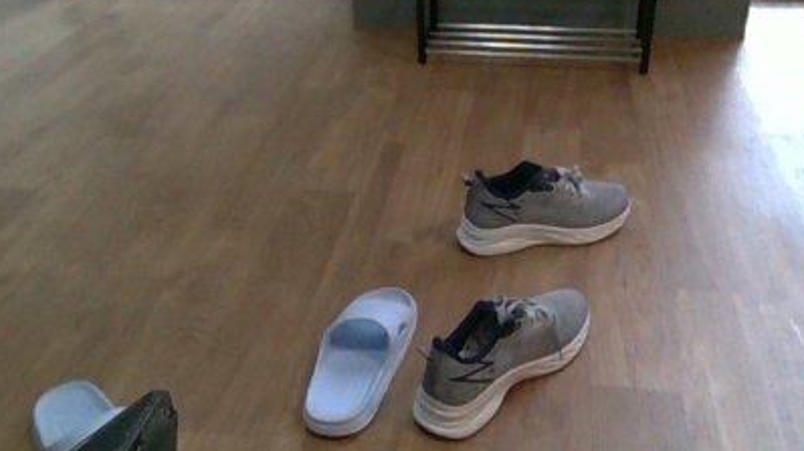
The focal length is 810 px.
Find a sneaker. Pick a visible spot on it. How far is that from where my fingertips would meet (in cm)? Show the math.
Where the fingertips would meet: at (508, 421), depth ≈ 10.0 cm
Sneaker: at (514, 340), depth ≈ 81.9 cm
Ahead = object depth - fingertip depth = 81.9 - 10.0 = 71.9 cm
Right of the fingertips ≈ 6.2 cm
Down from the fingertips ≈ 8.0 cm
Distance = sqrt(ahead^2 + right^2 + down^2) = sqrt(71.9^2 + 6.2^2 + 8.0^2) = 72.6 cm
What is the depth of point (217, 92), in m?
1.567
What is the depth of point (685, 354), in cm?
89.0
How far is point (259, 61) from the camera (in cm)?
171.6
